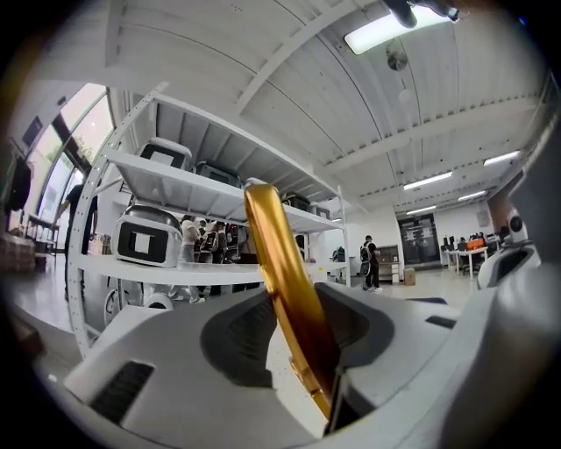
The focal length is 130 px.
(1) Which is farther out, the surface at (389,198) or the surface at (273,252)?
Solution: the surface at (389,198)
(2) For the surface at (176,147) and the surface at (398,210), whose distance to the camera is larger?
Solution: the surface at (398,210)
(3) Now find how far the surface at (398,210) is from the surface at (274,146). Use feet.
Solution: approximately 17.4 ft
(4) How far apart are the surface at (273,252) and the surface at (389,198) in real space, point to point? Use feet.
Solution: approximately 16.0 ft
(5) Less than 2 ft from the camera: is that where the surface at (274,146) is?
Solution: no
